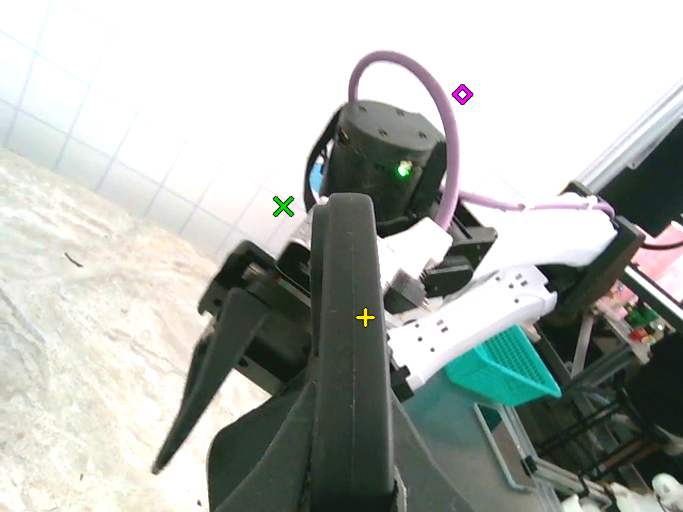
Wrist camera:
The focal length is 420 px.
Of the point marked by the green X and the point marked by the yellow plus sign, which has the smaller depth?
the point marked by the yellow plus sign
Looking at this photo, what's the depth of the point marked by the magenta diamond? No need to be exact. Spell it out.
twenty-five inches
